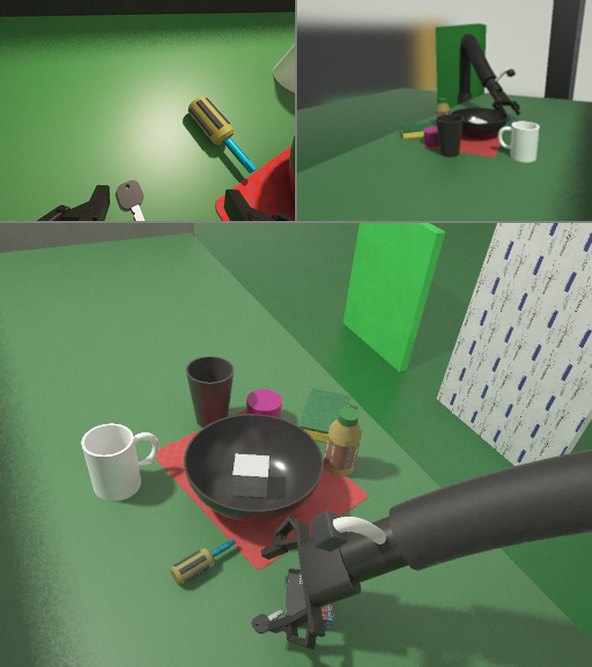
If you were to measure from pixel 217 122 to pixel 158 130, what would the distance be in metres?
0.06

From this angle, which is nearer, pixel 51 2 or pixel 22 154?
pixel 22 154

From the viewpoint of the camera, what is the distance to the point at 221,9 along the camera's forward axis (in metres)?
0.57

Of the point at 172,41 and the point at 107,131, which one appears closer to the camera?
the point at 107,131

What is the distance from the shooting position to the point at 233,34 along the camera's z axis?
364 mm

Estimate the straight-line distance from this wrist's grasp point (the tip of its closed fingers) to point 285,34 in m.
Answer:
0.43

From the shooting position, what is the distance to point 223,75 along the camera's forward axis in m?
0.29

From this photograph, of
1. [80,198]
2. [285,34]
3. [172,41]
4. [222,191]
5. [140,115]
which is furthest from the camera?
[285,34]

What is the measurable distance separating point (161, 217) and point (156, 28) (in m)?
0.29

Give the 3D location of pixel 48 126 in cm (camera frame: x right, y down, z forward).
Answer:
(-9.8, 1.6, 19.6)

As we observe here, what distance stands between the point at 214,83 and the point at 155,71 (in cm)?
8.3

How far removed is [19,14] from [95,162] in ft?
1.34

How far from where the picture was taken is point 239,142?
0.723ft

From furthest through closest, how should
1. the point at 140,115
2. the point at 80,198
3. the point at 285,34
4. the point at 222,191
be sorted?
the point at 285,34
the point at 140,115
the point at 222,191
the point at 80,198

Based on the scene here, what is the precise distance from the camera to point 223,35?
35.8 centimetres

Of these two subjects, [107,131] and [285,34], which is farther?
[285,34]

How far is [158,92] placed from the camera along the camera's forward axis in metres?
0.25

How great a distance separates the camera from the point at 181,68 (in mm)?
283

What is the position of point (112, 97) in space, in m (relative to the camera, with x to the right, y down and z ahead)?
(-0.041, -0.015, 0.230)

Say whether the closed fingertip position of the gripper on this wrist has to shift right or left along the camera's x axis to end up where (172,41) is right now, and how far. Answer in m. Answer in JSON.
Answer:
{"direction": "right", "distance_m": 0.027}

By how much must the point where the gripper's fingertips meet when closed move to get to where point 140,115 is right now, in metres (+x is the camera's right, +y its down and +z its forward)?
(-0.021, -0.055, 0.083)

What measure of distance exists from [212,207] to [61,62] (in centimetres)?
23.5

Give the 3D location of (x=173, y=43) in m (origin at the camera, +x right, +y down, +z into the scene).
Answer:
(0.043, -0.108, 0.318)

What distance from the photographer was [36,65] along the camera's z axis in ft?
0.80

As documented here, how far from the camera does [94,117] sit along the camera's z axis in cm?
21.1

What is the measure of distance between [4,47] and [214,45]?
0.31m
